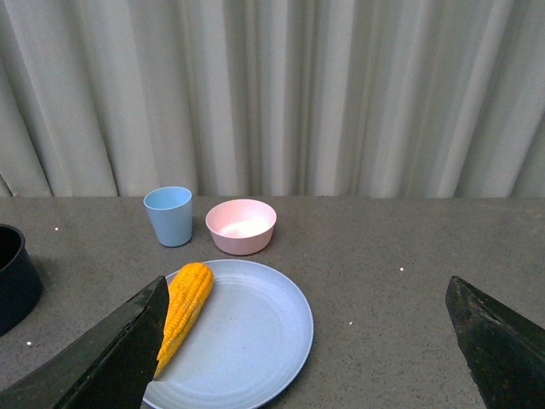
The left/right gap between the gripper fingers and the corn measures 11.2 cm to the left.
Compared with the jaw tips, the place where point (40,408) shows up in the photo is lower.
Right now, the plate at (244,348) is 32.9 cm from the gripper tips.
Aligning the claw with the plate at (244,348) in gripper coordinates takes 4.1 cm to the left and 27.0 cm down.
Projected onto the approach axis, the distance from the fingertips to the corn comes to 24.1 cm.
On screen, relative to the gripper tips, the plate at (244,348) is lower.
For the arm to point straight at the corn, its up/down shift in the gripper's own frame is 22.7 cm down.
